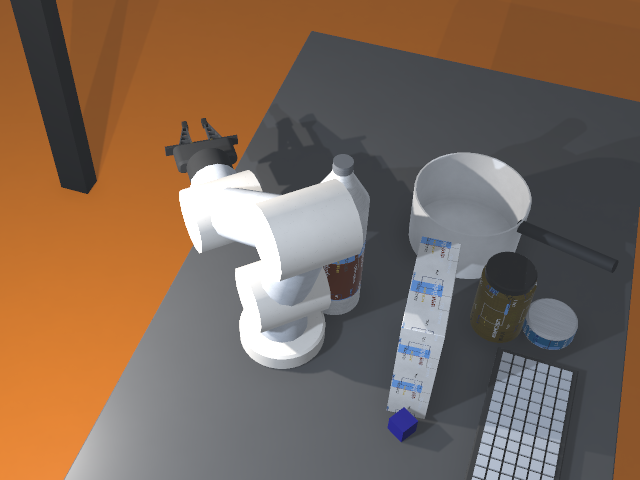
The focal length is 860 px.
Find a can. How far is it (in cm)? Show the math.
Pixel: (550, 324)
Edge pixels: (526, 315), (574, 333)
Apparent span = √((574 − 526)² + (333 − 315)²) = 51 px
Real span ≈ 8.0 cm
Distance from the camera = focal length × real span / apparent span = 860 × 8.0 / 51 = 134.9 cm
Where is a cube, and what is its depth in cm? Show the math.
Pixel: (402, 424)
Edge pixels: (393, 434), (411, 415)
Apparent span = √((411 − 393)² + (434 − 415)²) = 26 px
Real span ≈ 3.9 cm
Distance from the camera = focal length × real span / apparent span = 860 × 3.9 / 26 = 129.0 cm
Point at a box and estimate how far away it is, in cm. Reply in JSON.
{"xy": [424, 326], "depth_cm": 115.7}
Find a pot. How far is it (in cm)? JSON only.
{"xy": [481, 209], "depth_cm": 160.1}
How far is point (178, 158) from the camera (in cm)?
144.3
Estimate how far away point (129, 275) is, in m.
2.277
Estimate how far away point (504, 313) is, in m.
1.343
